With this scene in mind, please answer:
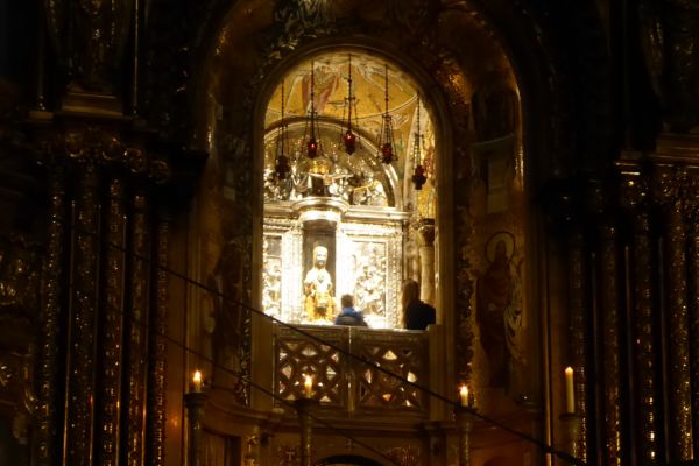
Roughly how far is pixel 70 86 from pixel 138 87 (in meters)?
0.61

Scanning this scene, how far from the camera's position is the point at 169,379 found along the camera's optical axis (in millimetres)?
15484

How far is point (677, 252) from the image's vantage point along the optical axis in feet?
52.4

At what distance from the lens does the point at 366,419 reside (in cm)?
1745

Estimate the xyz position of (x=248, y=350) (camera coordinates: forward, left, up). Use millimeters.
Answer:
(16828, 892, -1036)

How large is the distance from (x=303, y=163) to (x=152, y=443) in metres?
6.28

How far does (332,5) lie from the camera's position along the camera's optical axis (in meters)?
17.9

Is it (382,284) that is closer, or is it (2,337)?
(2,337)

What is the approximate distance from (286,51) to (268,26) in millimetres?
313

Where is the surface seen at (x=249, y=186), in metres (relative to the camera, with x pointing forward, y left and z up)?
(17.23, 0.90, 0.42)

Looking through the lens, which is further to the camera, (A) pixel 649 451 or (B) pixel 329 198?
(B) pixel 329 198

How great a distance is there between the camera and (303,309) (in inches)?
797

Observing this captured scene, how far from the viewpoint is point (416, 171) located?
61.5ft

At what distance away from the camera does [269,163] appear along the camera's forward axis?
819 inches

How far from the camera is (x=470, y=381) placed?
17375 millimetres

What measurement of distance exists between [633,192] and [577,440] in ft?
7.06

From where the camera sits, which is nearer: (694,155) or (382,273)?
(694,155)

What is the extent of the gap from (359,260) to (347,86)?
1.90 m

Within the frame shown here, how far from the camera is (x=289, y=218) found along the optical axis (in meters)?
20.5

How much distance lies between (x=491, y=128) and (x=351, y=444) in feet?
10.5

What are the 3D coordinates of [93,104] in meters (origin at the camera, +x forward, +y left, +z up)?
(14.93, 2.01, 1.01)
